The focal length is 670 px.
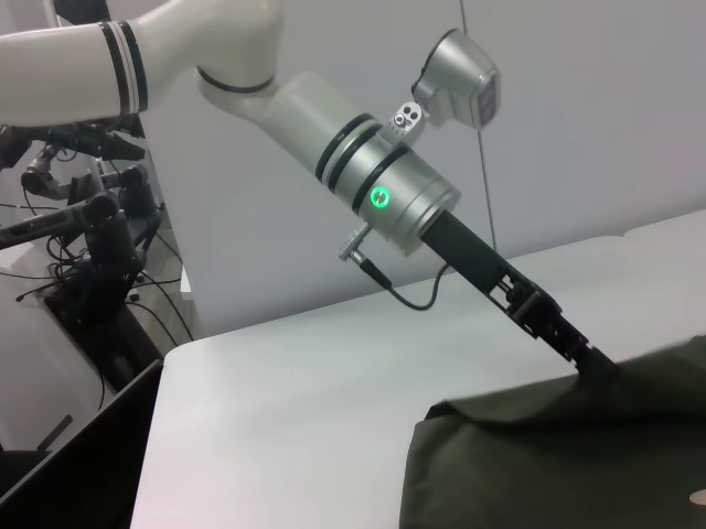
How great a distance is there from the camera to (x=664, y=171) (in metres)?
0.872

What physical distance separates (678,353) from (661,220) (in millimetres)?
401

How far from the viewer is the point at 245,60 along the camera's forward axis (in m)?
0.471

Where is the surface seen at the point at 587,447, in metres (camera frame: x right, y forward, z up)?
(0.156, 0.463, -0.125)

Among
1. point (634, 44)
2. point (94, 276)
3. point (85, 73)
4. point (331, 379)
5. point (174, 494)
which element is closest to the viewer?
point (85, 73)

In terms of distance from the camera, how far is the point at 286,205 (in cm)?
79.3

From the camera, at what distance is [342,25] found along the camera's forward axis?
738mm

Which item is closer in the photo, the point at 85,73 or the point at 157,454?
the point at 85,73

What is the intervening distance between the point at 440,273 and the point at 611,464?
16.87 inches

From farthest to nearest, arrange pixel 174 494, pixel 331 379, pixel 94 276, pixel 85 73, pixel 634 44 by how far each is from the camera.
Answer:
pixel 94 276, pixel 634 44, pixel 331 379, pixel 174 494, pixel 85 73

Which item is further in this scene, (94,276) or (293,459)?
(94,276)

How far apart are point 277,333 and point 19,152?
0.873 meters

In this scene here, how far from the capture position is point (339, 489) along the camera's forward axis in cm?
47.3

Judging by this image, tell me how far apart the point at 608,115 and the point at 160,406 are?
0.622 m

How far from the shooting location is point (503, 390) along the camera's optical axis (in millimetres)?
551

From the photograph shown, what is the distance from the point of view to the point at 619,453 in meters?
0.450

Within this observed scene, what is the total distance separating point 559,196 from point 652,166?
0.421 ft

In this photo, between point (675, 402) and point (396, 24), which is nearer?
point (675, 402)

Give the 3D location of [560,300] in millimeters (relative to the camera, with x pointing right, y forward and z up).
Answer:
(212, 705, -35)

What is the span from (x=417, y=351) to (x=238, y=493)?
0.773 feet

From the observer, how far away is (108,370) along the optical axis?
164.6 cm

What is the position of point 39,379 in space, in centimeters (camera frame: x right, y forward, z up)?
(-77.6, 163.5, -27.4)

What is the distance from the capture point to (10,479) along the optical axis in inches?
38.09
